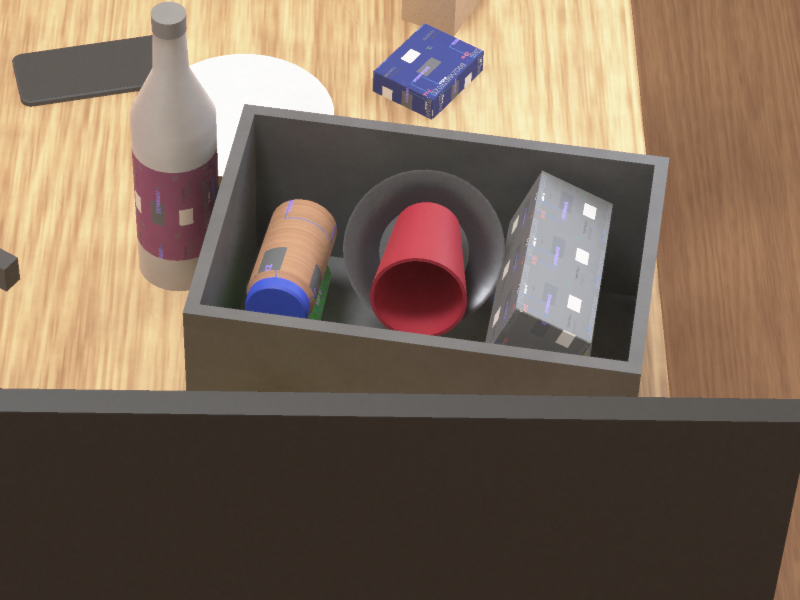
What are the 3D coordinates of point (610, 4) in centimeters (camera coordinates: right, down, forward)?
(21.6, -30.3, 279.1)

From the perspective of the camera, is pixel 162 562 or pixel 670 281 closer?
pixel 162 562

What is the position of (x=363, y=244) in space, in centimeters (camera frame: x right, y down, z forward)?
(-3.2, -4.8, 237.1)

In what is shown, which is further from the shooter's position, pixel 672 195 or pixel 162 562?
pixel 672 195

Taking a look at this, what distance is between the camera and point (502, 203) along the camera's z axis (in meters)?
2.443

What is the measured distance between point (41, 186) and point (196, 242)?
0.211 metres

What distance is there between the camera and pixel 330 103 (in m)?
2.641

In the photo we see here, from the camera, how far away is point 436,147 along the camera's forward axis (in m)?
2.406

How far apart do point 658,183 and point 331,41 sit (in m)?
0.503

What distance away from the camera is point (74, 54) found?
270.3cm

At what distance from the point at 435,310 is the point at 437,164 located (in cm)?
16.8

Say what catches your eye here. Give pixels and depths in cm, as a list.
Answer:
- box [551,269]: 229.6 cm

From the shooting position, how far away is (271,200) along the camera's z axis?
97.87 inches

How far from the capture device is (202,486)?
1806 mm

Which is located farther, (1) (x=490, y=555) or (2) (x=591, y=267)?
(2) (x=591, y=267)

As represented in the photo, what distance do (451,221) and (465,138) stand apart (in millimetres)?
101

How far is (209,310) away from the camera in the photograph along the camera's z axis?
7.367 ft

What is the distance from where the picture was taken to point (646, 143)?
12.196ft
